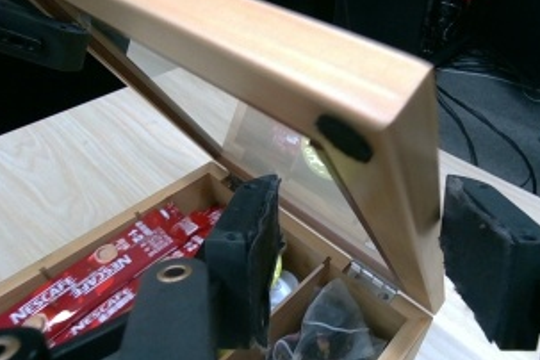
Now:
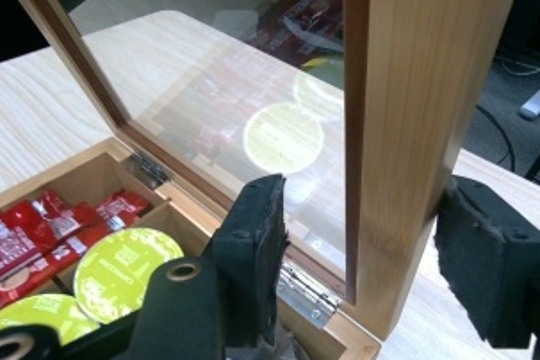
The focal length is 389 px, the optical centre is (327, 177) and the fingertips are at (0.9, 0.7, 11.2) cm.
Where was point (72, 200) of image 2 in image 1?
[185, 210]
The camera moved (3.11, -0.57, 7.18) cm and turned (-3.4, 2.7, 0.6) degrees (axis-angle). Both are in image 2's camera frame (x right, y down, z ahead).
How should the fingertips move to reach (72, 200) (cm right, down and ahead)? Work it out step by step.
Same point in image 1: (185, 210)
Lens distortion: small
Without the rotation = (185, 210) rotated by (3.4, -2.7, -0.6) degrees = (165, 189)
Parallax in x = 165 - 72 = 93 px
Pixels from centre = 165 - 327 = -162 px
Depth = (focal length * move right - pixels from centre * move ahead) / parallax = (389 * 3.11 - (-162) * 7.18) / 93 = (1209.79 - (-1163.16)) / 93 = 2372.95 / 93 = 25.5 cm
Right of the camera ~ -16.9 cm
Down from the camera ~ 1.5 cm
From the fingertips = (right, down, depth) - fingertips = (-16.9, 1.5, 25.5) - (0.9, 0.7, 11.2) = (-17.8, 0.8, 14.3) cm
Is that point where the fingertips would close? no
